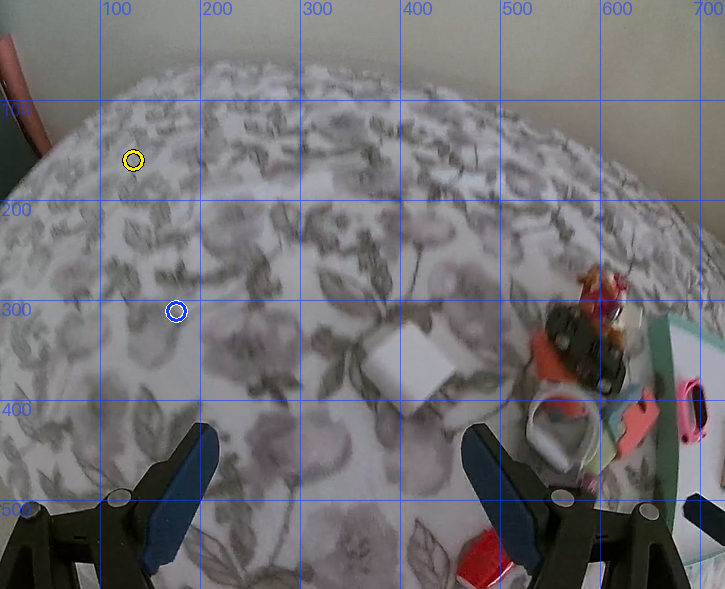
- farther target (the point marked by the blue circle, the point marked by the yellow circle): The point marked by the yellow circle.
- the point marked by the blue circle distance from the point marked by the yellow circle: 26.2 centimeters.
